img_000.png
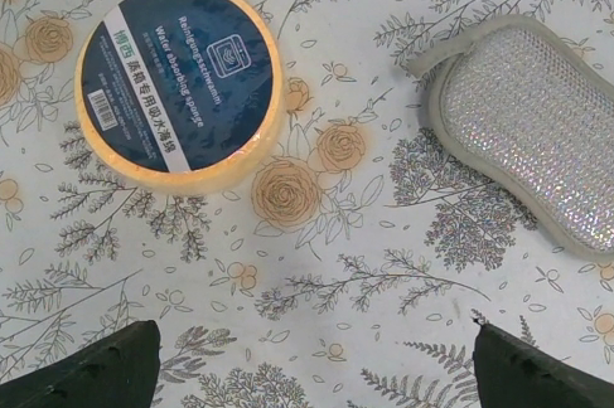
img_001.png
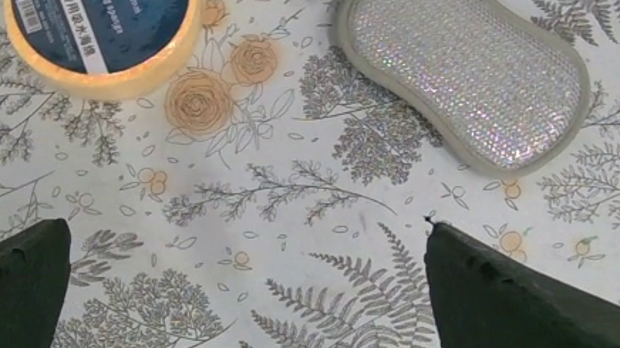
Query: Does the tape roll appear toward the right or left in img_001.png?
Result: Left
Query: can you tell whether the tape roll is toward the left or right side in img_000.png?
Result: Left
